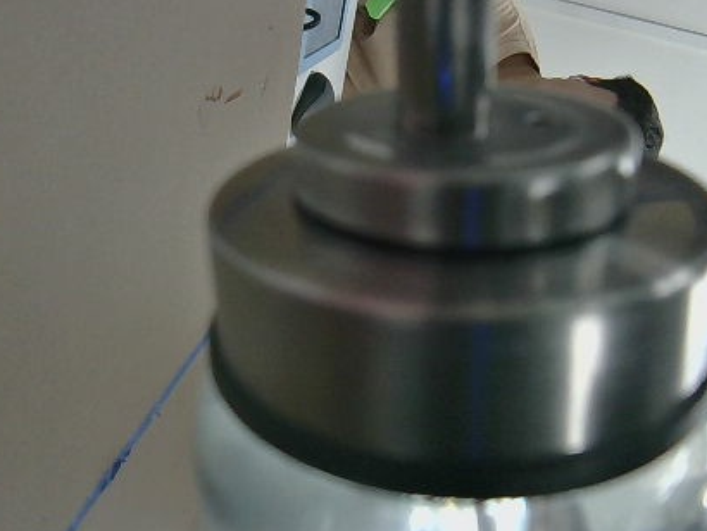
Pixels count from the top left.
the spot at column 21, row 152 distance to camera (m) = 0.282
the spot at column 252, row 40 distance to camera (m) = 0.489
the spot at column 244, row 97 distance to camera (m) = 0.506
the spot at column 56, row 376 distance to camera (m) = 0.359
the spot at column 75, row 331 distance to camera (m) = 0.365
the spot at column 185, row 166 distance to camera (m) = 0.439
